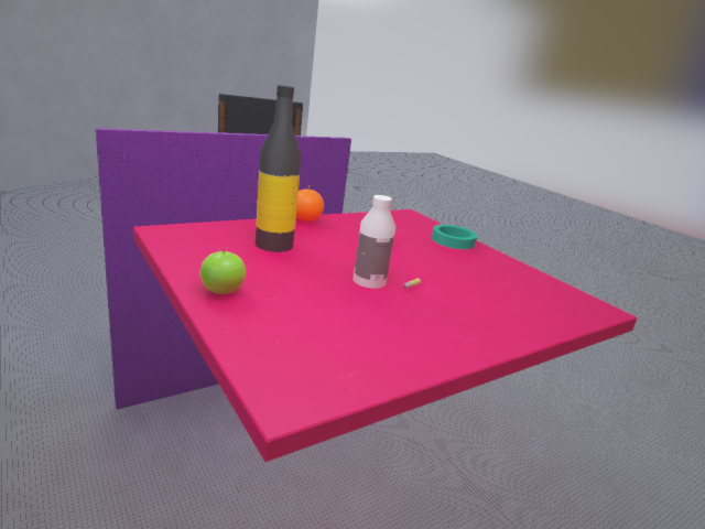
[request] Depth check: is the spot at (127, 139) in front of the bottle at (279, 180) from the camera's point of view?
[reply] No.
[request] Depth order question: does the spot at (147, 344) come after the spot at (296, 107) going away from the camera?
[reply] No.
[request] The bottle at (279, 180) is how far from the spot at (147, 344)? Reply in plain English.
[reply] 0.86 m or so.
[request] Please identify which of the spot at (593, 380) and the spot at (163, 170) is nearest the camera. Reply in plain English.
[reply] The spot at (163, 170).
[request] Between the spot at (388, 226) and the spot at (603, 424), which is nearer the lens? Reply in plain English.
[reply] That would be the spot at (388, 226).
